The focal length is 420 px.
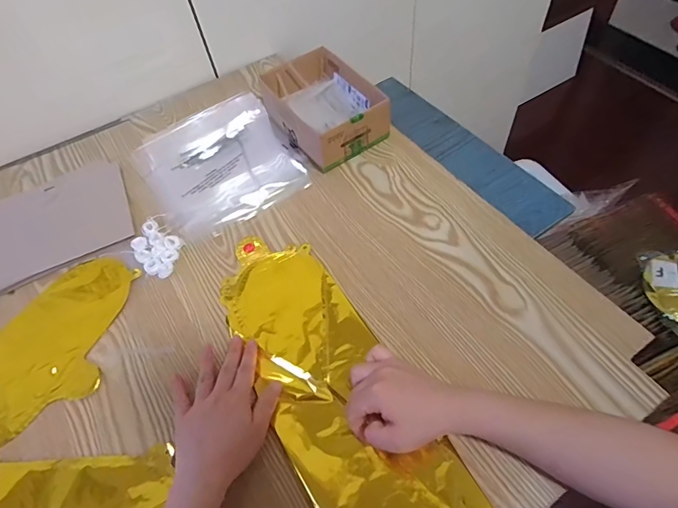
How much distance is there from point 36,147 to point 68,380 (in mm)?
460

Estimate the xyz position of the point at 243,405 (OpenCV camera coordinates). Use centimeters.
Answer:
(-9.4, 14.9, 41.1)

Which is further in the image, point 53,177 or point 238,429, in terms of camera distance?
point 53,177

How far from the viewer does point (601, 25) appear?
6.953ft

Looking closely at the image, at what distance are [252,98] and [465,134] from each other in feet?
1.228

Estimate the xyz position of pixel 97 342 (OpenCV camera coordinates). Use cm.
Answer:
(-28.6, 10.5, 49.3)

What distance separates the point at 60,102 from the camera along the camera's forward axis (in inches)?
27.37

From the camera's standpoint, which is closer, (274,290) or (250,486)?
(250,486)

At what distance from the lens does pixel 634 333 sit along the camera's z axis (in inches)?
17.76

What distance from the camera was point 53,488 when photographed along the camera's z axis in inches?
15.88

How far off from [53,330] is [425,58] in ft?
4.381

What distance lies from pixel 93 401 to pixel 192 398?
0.115 metres

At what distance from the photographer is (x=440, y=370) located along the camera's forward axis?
1.444ft

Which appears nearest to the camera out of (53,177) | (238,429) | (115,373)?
(238,429)

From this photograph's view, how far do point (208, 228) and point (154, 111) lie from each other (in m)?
0.314

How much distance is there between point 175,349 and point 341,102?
44.0 cm

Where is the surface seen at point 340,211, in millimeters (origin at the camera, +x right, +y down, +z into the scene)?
(2, -58, 576)

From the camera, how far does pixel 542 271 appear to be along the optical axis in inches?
19.55

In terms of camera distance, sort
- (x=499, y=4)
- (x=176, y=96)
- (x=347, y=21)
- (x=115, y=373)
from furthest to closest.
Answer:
(x=499, y=4), (x=347, y=21), (x=176, y=96), (x=115, y=373)

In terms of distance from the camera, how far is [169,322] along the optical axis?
0.499 meters

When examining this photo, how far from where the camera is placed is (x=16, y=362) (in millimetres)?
486

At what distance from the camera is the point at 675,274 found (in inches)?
29.40

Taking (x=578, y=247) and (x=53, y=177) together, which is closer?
(x=53, y=177)
